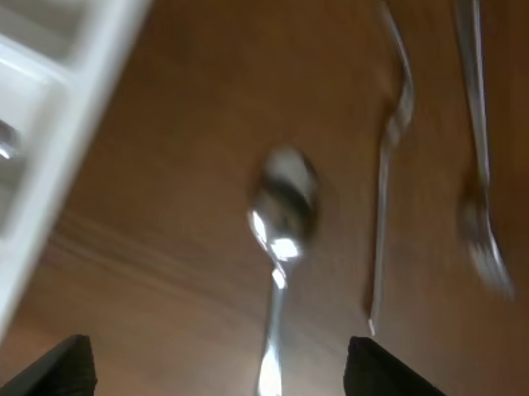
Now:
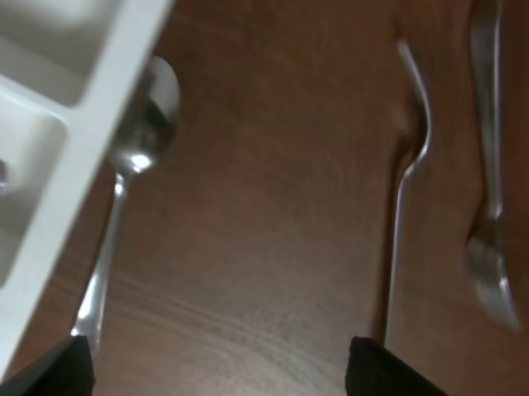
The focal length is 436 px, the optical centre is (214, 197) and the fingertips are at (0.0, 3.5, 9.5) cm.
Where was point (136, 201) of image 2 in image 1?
[130, 162]
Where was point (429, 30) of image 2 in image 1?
out of view
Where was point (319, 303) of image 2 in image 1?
[308, 266]
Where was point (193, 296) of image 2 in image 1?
[184, 256]
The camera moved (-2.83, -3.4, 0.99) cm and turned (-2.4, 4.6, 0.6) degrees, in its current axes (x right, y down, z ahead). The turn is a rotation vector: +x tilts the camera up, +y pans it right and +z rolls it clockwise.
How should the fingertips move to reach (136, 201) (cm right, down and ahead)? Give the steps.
Same point in image 1: (130, 162)
Lens distortion: small
Without the rotation = (130, 162) rotated by (2.4, -4.6, -0.6) degrees = (92, 144)
Disparity in y = 144 - 201 = -57 px
Pixels from centre = 144 - 197 = -53 px
Depth = (focal length * move down - pixels from centre * move ahead) / disparity = (436 * (-3.4) - (-53) * 0.99) / (-57) = (-1482.4 - (-52.47)) / (-57) = -1429.93 / (-57) = 25.1 cm
Right of the camera = (x - centre x) * depth / focal length = (136 - 214) * 25.1 / 436 = -4.5 cm
Down from the camera = (y - centre y) * depth / focal length = (201 - 197) * 25.1 / 436 = 0.2 cm
From the fingertips = (right, down, depth) - fingertips = (-4.5, 0.2, 25.1) - (0.0, 3.5, 9.5) = (-4.5, -3.3, 15.6) cm
Between the fingers? no
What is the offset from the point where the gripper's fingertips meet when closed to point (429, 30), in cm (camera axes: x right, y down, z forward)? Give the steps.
Same point in image 1: out of view, so can't triangulate
Depth by eye ~ 23.8 cm
Right of the camera ~ 11.8 cm
Down from the camera ~ -9.3 cm
From the fingertips = (right, down, depth) - fingertips = (11.8, -9.3, 23.8) - (0.0, 3.5, 9.5) = (11.8, -12.8, 14.3) cm
Between the fingers? no
